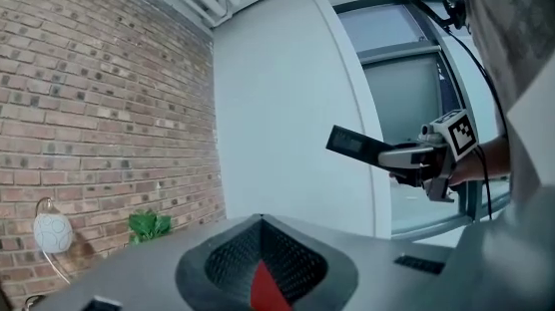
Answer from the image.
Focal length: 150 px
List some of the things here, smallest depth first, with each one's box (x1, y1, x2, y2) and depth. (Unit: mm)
1. black rectangular object: [326, 126, 417, 180], 248 mm
2. green plant: [128, 210, 171, 244], 517 mm

